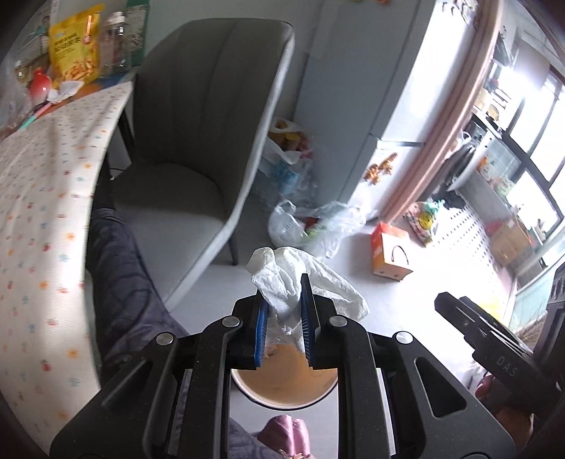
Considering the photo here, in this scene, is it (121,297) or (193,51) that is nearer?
(121,297)

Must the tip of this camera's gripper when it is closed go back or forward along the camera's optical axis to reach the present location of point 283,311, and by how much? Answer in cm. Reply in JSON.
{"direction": "back", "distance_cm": 3.2}

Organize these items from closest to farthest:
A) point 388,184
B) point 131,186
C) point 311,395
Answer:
point 311,395, point 131,186, point 388,184

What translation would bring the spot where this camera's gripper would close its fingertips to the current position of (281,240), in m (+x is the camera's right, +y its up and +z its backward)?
(-0.004, -0.026, -0.760)

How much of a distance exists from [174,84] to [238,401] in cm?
103.3

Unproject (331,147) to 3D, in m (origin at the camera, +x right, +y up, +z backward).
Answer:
(0.216, 0.343, -0.892)

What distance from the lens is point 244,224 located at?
3.449ft

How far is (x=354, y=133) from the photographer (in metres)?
0.758

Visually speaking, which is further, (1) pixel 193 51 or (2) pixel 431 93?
(2) pixel 431 93

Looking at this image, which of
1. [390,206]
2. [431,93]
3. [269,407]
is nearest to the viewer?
[269,407]

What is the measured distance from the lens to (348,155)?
82.0 centimetres

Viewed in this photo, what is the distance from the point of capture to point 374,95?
61.0 centimetres

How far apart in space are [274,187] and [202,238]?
55.3 cm

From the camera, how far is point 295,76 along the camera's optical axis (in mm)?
864

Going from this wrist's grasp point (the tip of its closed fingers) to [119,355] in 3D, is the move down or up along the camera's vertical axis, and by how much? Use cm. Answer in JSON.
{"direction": "down", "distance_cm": 13.3}

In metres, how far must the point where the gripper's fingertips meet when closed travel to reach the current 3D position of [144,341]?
0.234

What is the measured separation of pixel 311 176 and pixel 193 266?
0.721 meters

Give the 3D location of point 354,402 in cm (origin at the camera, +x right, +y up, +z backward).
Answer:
(1.8, -4.5, -4.0)

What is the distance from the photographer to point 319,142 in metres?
0.944

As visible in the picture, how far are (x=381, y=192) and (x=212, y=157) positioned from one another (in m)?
0.825

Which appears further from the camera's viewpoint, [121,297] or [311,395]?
[311,395]

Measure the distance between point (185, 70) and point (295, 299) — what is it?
2.034 feet

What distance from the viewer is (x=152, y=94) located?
0.453 metres

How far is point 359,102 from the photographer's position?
2.218 ft

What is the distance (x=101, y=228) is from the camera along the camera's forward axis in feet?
1.044

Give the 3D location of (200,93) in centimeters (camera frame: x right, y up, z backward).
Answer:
(-21.7, 35.1, -46.7)

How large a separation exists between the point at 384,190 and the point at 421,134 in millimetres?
351
